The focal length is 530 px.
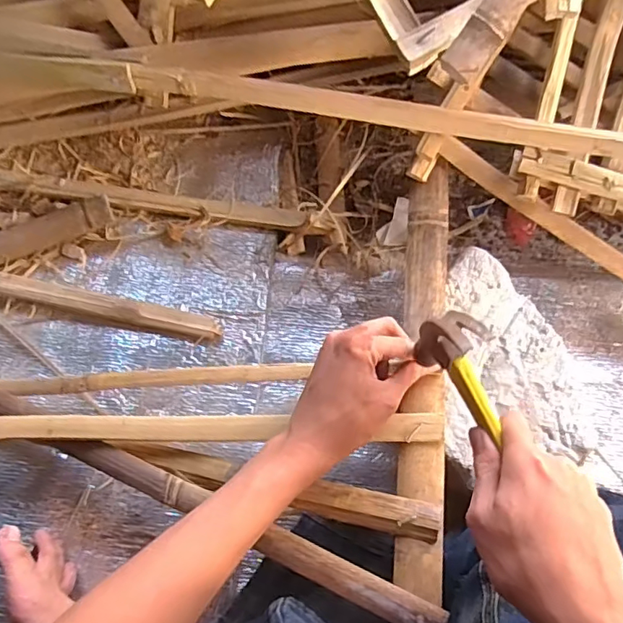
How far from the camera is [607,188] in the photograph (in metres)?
0.493

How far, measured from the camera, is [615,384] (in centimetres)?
53.3

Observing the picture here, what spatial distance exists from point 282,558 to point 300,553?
1.5 cm

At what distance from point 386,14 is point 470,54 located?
9.2 centimetres

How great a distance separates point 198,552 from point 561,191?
0.434 m

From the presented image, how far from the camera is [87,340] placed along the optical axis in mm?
563

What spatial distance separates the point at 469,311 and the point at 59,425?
0.386m

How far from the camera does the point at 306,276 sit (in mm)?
600

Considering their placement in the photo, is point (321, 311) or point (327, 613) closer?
point (327, 613)

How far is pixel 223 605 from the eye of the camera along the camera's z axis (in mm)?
458

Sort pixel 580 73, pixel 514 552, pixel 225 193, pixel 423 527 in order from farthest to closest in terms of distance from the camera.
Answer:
pixel 225 193
pixel 580 73
pixel 423 527
pixel 514 552

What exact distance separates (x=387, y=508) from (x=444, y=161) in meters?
0.332

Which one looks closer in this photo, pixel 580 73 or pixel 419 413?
pixel 419 413

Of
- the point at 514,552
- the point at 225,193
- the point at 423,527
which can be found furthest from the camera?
the point at 225,193

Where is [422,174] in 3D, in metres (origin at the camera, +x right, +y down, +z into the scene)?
(0.107, -0.124, 0.527)

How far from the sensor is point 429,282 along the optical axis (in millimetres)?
486

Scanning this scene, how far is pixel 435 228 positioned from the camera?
501 mm

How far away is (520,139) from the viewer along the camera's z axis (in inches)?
19.39

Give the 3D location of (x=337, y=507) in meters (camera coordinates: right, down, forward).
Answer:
(0.022, 0.163, 0.412)

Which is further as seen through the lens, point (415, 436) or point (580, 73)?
point (580, 73)

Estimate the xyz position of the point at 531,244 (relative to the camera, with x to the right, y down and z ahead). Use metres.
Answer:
(0.257, -0.072, 0.626)

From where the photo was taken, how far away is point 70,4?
24.89 inches

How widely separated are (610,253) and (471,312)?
0.494 ft
